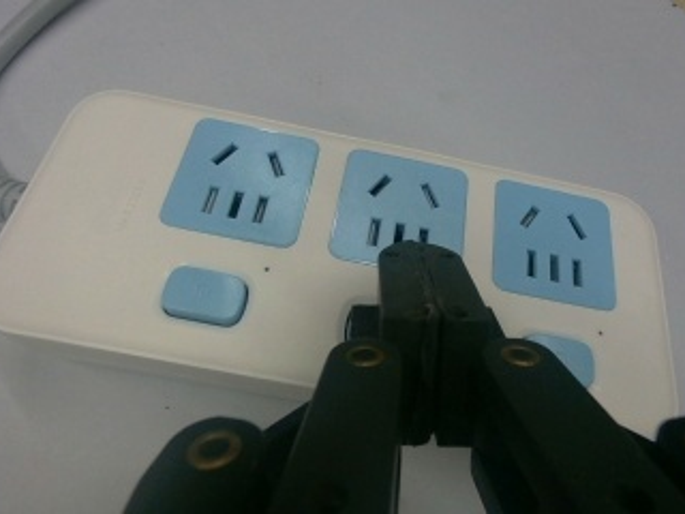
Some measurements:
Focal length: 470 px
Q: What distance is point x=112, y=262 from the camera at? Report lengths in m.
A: around 0.111 meters
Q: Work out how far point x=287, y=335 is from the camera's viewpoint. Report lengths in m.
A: around 0.107 meters
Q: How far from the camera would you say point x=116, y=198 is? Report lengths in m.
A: around 0.118 meters
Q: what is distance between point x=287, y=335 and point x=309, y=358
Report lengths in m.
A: around 0.007 meters
